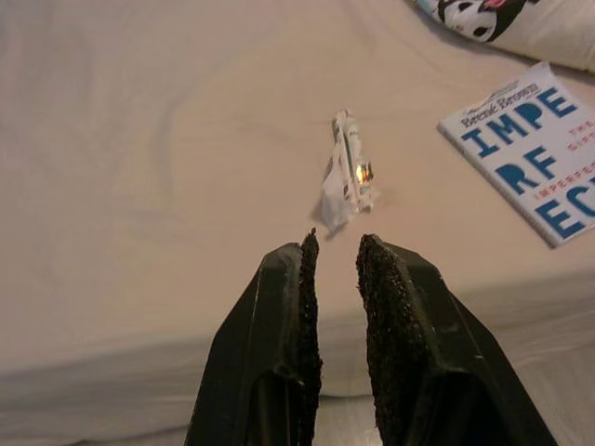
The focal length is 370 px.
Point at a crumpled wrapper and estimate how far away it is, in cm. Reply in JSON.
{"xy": [346, 171], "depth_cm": 41.3}
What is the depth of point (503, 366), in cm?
6.1
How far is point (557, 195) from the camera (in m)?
0.39
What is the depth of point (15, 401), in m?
0.40
